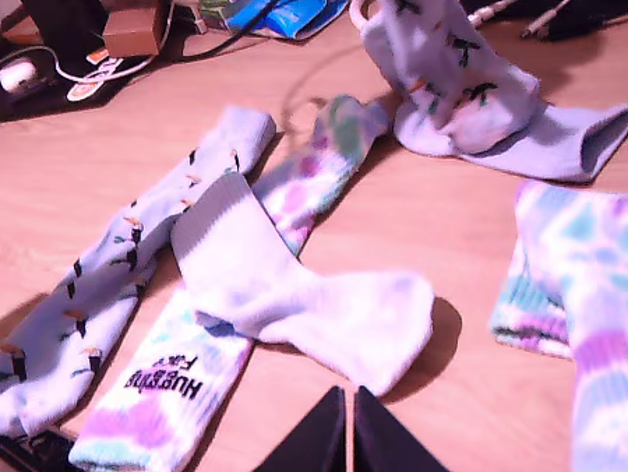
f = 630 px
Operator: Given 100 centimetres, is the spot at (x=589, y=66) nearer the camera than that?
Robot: yep
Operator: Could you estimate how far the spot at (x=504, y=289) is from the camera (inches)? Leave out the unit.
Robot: 12.1
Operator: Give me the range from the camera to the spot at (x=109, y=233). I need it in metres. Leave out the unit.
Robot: 0.469
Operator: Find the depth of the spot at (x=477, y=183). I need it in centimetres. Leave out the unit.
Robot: 39.5
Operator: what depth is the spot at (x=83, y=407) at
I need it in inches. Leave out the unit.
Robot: 14.7
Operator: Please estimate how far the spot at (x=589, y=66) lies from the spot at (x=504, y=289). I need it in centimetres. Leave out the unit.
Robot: 22.3
